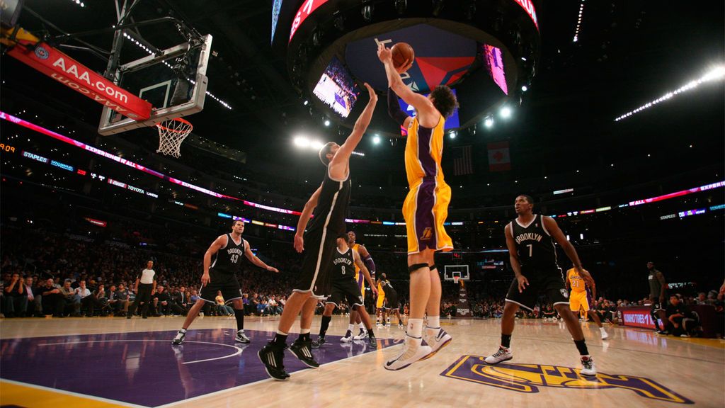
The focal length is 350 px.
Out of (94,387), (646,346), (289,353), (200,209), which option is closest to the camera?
(94,387)

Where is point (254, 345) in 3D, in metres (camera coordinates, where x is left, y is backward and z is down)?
(1.71, -5.50, 2.24)

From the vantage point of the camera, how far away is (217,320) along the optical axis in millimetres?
12898

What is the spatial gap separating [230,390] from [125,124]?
7.50 metres

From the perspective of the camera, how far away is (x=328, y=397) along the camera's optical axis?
2.45 metres

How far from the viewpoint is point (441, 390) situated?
2748 mm

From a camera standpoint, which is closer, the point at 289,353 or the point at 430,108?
the point at 430,108

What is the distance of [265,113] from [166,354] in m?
21.7

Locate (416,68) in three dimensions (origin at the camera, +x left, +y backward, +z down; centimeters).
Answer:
(-170, -1090, -426)

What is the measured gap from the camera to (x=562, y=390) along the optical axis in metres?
2.85

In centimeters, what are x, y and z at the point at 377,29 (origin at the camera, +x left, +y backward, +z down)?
(-36, -855, -431)

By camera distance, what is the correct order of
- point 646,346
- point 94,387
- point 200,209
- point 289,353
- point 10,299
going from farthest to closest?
point 200,209, point 10,299, point 646,346, point 289,353, point 94,387

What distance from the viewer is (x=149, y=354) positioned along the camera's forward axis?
414 centimetres

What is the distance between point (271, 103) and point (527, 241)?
65.2 feet

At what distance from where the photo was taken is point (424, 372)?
3480mm

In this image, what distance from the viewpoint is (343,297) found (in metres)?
6.17

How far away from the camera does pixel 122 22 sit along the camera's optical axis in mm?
7828

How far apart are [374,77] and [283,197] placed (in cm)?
2599

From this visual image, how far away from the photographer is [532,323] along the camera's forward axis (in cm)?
1712

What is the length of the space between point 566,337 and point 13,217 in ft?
84.3

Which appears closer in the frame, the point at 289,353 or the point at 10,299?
the point at 289,353

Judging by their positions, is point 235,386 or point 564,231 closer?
point 235,386

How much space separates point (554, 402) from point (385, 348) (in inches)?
136
